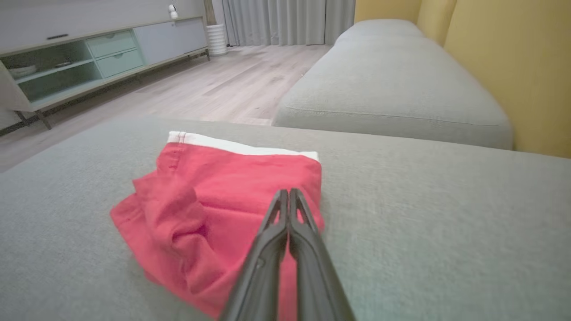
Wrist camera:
The depth of pixel (174, 252) is 0.13 m.
Of pixel (288, 73) and pixel (519, 30), the one with the larger depth is pixel (288, 73).
The distance from pixel (288, 73) to pixel (519, 30) is 1.80 m.
Between pixel (321, 11) and pixel (134, 286), the nearer to the camera turns out to be pixel (134, 286).
Pixel (134, 286) and pixel (321, 11) sit about 3.90 m from each other.
Measured from the camera, pixel (102, 276) is 0.18 m away.
From the viewpoint of this photo, pixel (494, 72) is 0.60 m away.
